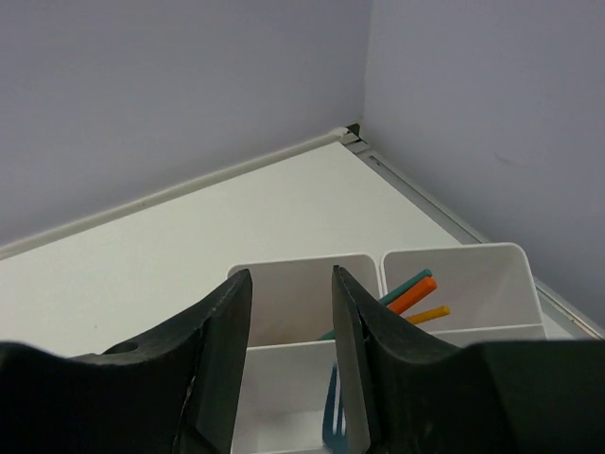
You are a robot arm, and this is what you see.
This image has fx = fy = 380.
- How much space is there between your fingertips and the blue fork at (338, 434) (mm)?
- 144 mm
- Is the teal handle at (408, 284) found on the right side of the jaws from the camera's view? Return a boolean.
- true
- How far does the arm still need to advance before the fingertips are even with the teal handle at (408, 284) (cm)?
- 2.5 cm
